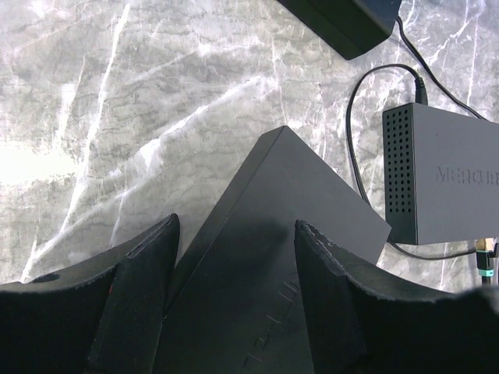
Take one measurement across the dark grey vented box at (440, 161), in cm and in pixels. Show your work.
Real span ≈ 9.8 cm
Opposite edges: (440, 110), (440, 242)
Span in the image = 242 − 110 = 132 px
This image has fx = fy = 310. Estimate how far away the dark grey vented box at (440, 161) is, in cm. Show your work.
Distance from the camera = focal length × real span ÷ span in the image = 310 × 9.8 ÷ 132 = 23.0 cm
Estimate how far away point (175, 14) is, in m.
0.160
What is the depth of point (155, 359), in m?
0.123
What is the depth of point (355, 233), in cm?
17.6
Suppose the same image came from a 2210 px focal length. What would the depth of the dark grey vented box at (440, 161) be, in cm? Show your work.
Distance from the camera = focal length × real span ÷ span in the image = 2210 × 9.8 ÷ 132 = 164.1 cm
